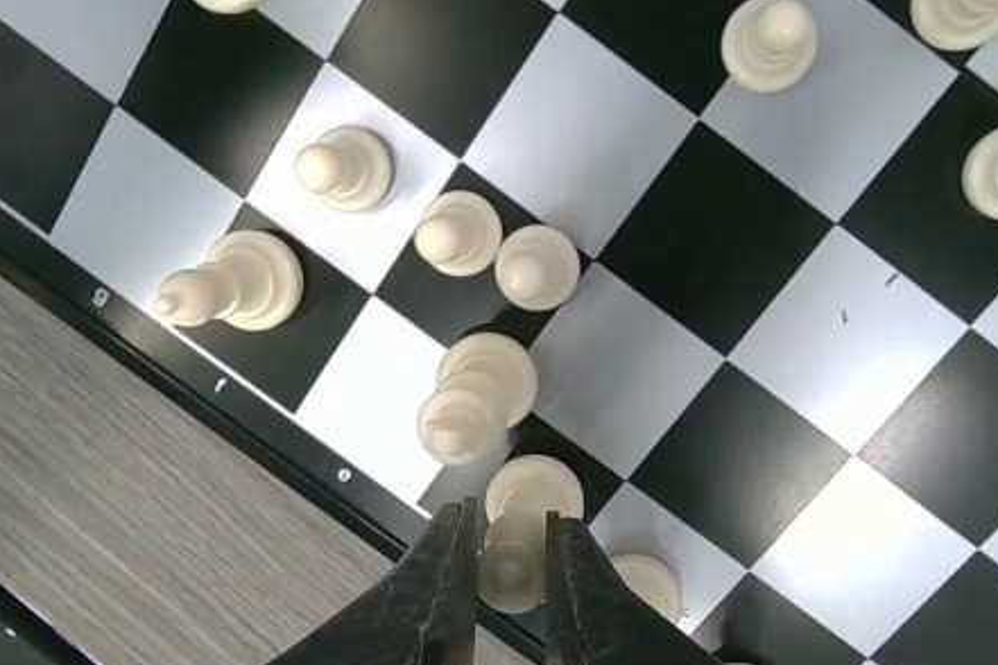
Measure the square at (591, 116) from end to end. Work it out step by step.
Actual size ≈ 3.0 cm
Endpoints: (525, 205), (629, 67)
Size in pixels = √((629 - 525)² + (205 - 67)²) = 173 px
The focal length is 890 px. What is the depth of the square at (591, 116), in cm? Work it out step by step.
Depth = focal length · actual size / size in pixels = 890 · 3.0 / 173 = 15.4 cm
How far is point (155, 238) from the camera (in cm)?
17.9
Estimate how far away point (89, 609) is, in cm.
22.5
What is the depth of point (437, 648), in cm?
8.8
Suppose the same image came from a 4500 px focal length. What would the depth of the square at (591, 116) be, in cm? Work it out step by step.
Depth = focal length · actual size / size in pixels = 4500 · 3.0 / 173 = 78.0 cm
